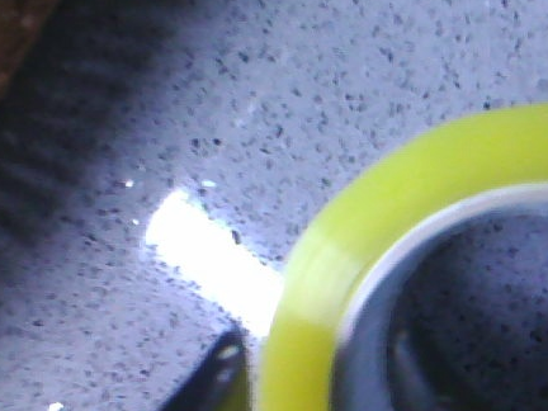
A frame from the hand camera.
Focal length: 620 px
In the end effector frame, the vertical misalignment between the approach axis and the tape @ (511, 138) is 1.6 in up.
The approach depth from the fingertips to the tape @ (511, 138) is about 0.9 in.
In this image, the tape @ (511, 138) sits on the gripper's right.
